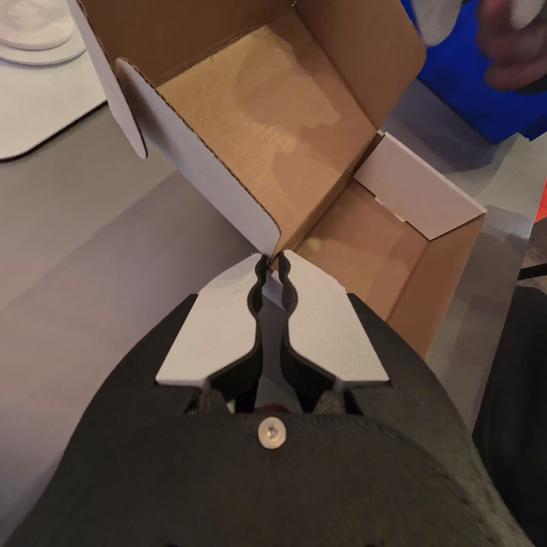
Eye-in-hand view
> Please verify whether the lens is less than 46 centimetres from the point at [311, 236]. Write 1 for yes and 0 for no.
1
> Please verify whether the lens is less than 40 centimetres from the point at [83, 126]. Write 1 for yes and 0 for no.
1
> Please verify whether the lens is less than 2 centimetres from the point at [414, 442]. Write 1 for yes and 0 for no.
0
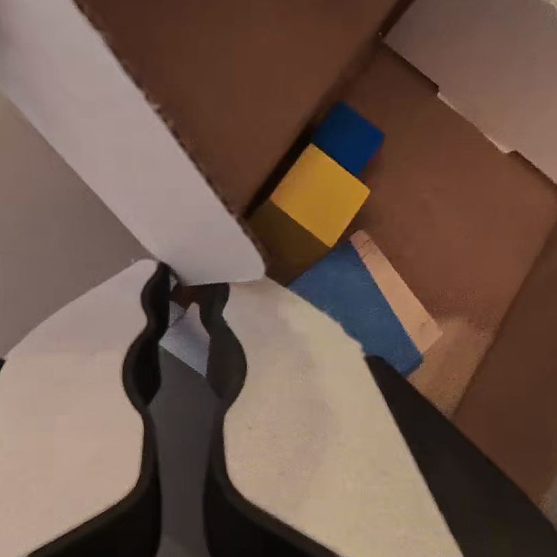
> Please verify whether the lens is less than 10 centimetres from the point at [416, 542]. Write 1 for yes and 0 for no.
1
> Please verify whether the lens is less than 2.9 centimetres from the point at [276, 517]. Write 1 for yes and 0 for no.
0
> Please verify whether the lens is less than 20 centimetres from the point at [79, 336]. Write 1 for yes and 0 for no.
1
